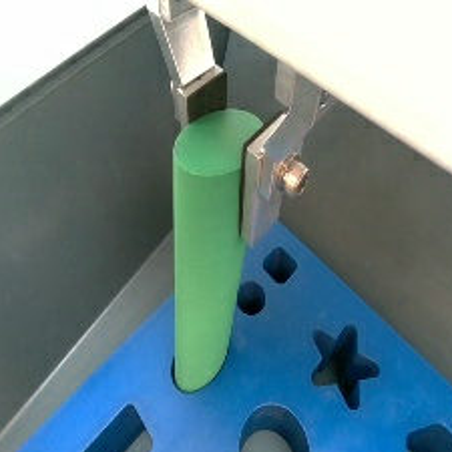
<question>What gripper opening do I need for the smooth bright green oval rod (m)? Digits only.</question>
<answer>0.032</answer>
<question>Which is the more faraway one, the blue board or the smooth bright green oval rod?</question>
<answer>blue board</answer>
